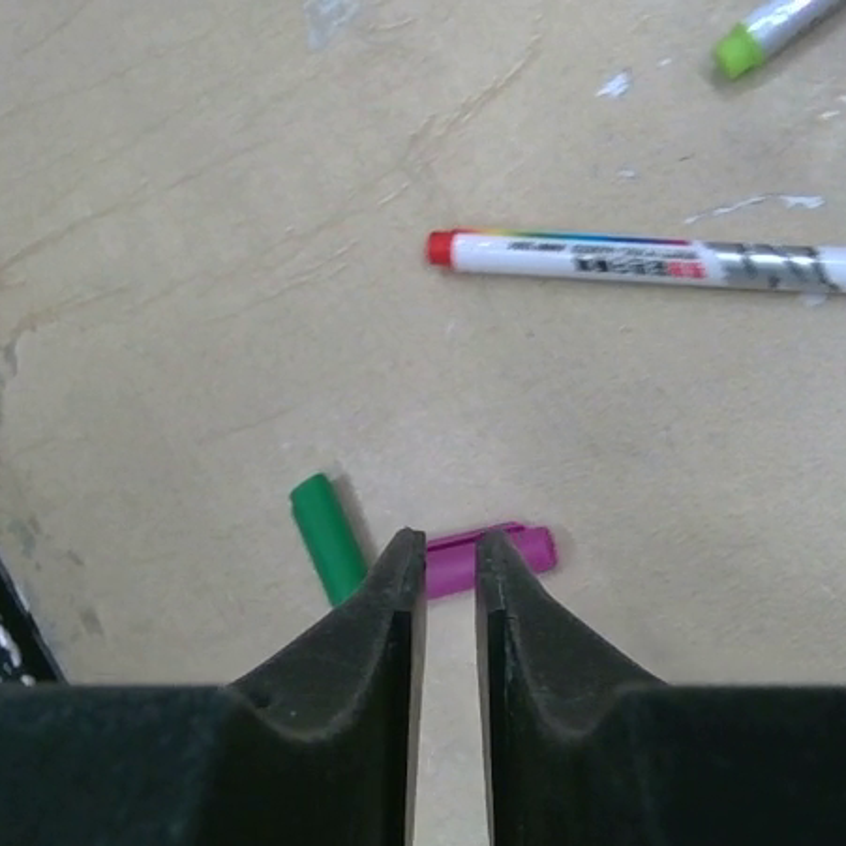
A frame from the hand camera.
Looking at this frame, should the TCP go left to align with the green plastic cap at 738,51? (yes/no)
no
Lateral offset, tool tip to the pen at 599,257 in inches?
For the pen at 599,257: 1.4 in right.
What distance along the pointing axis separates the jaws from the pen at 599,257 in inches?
2.9 in.
